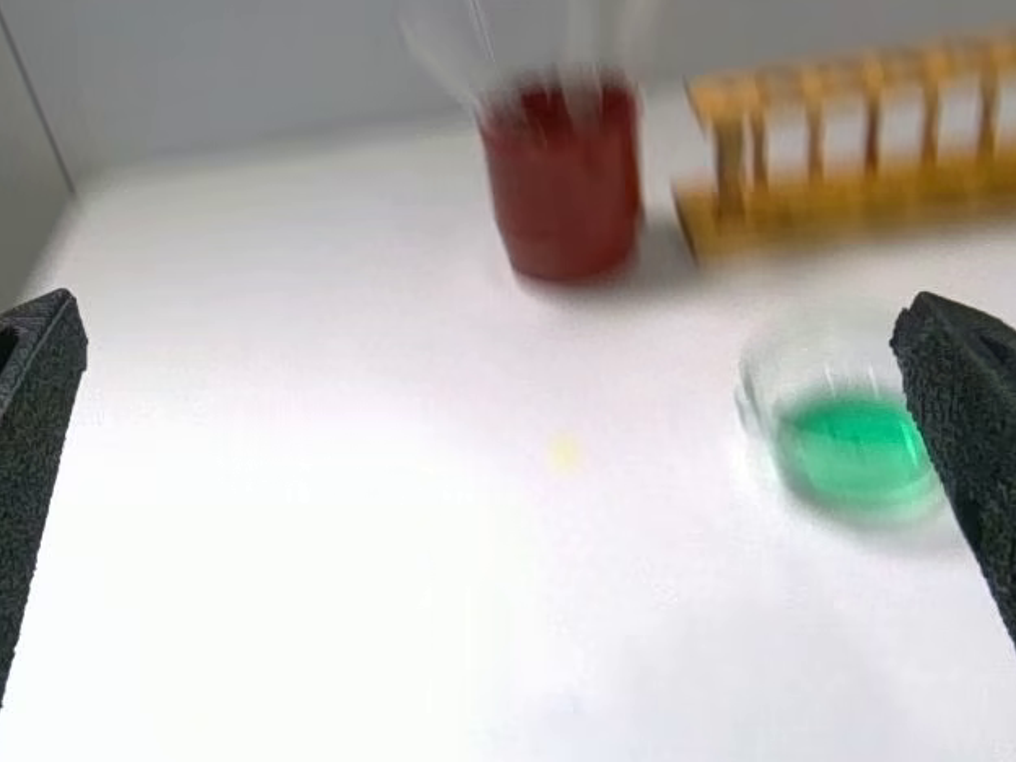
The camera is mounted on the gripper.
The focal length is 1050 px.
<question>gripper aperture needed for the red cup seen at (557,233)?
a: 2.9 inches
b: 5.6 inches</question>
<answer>a</answer>
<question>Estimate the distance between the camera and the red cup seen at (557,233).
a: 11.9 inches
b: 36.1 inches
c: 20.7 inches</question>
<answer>c</answer>
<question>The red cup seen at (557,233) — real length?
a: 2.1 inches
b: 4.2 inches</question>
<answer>b</answer>
